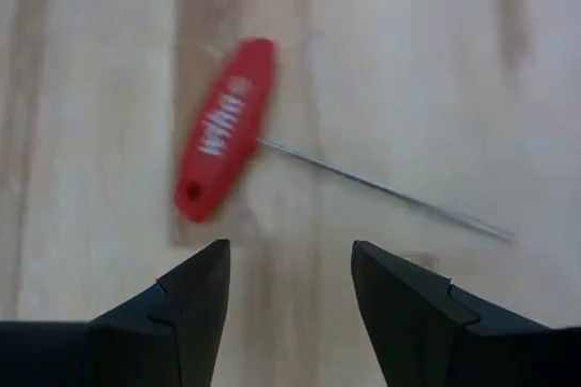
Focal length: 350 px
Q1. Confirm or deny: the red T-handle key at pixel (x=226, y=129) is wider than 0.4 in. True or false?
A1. True

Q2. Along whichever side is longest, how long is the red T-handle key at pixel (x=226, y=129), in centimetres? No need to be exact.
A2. 8 cm, roughly.

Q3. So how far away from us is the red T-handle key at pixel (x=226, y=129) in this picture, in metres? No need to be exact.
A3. Roughly 0.13 m.

